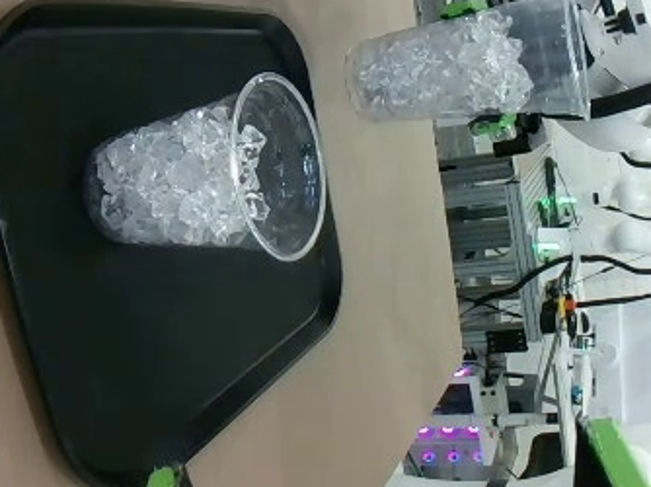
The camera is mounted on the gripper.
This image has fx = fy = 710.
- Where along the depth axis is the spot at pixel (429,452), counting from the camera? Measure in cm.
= 290.2
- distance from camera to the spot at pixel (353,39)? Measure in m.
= 0.722
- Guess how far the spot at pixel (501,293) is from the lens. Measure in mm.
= 2536
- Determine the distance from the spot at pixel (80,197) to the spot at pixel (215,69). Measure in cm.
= 16.5
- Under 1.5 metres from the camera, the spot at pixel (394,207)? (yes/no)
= yes
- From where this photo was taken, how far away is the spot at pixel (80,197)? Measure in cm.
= 36.3
